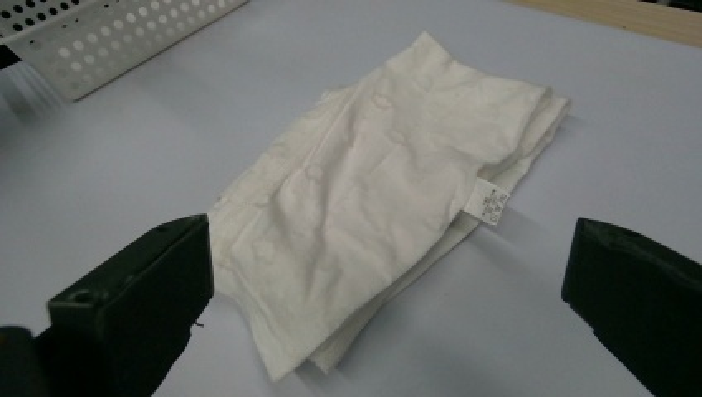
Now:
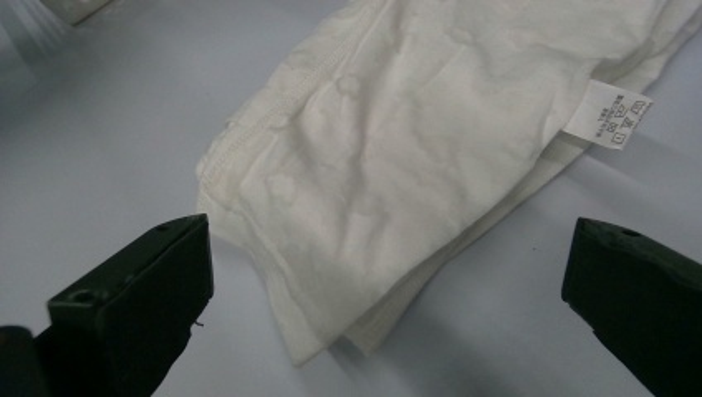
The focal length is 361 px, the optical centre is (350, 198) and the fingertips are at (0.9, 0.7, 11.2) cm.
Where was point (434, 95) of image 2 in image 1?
[377, 181]
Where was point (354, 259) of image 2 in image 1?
[317, 302]
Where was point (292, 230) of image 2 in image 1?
[271, 282]
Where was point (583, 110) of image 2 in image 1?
[474, 197]
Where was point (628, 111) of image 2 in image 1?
[498, 200]
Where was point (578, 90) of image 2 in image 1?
[470, 183]
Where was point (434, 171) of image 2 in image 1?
[375, 238]
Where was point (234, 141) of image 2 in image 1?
[227, 214]
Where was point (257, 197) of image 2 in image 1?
[245, 257]
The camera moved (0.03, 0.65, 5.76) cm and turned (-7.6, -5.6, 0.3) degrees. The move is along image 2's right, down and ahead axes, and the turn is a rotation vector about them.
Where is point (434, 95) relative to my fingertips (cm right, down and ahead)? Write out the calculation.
In image 1: (377, 181)
Lens distortion: small
Without the rotation = (377, 181) rotated by (7.6, 5.6, -0.3) degrees = (413, 132)
Disparity in y = 132 - 95 = 37 px
Pixels from centre = 132 - 198 = -66 px
Depth = (focal length * move down - pixels from centre * move ahead) / disparity = (361 * 0.65 - (-66) * 5.76) / 37 = (234.65 - (-380.16)) / 37 = 614.81 / 37 = 16.6 cm
Right of the camera = (x - centre x) * depth / focal length = (434 - 350) * 16.6 / 361 = 3.9 cm
Down from the camera = (y - centre y) * depth / focal length = (95 - 198) * 16.6 / 361 = -4.7 cm
From the fingertips = (right, down, depth) - fingertips = (3.9, -4.7, 16.6) - (0.9, 0.7, 11.2) = (3.0, -5.4, 5.4) cm
Between the fingers? no
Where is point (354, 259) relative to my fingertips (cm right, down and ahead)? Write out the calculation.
In image 1: (317, 302)
Lens distortion: small
Without the rotation = (317, 302) rotated by (7.6, 5.6, -0.3) degrees = (353, 251)
Disparity in y = 251 - 259 = -8 px, too small to triangulate
Estimated depth ~ 12.5 cm
Right of the camera = (x - centre x) * depth / focal length = (354 - 350) * 12.5 / 361 = 0.1 cm
Down from the camera = (y - centre y) * depth / focal length = (259 - 198) * 12.5 / 361 = 2.1 cm
From the fingertips = (right, down, depth) - fingertips = (0.1, 2.1, 12.5) - (0.9, 0.7, 11.2) = (-0.8, 1.4, 1.3) cm
Between the fingers? maybe
